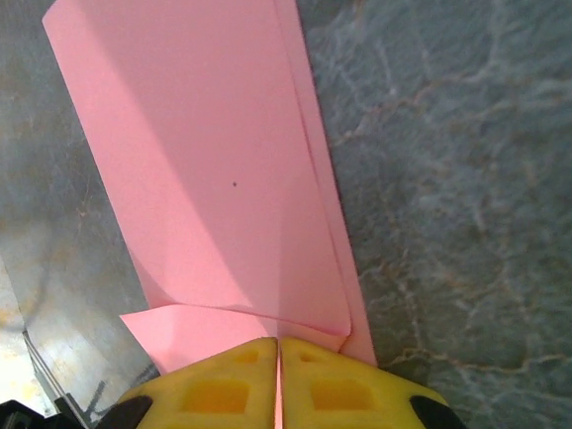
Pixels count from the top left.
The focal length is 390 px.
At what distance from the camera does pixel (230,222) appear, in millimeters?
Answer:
about 96 mm
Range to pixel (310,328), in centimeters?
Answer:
about 8.5 cm
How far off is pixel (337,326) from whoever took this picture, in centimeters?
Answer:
about 7.9 cm
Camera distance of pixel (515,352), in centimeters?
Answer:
about 5.5 cm
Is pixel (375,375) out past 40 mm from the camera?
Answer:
yes
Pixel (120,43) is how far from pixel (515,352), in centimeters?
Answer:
about 12.1 cm
